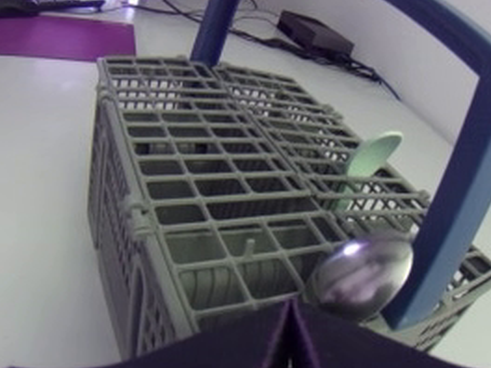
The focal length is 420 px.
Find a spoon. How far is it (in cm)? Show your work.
Pixel: (358, 274)
Opposite edges: (336, 247), (390, 301)
Size in pixels = sqrt((390 - 336)^2 + (301 - 247)^2) = 76 px
Real size: about 2.1 cm
Depth = focal length * real size / size in pixels = 420 * 2.1 / 76 = 11.6 cm
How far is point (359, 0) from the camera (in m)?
1.050
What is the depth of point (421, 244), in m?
0.116
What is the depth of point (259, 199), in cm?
15.5
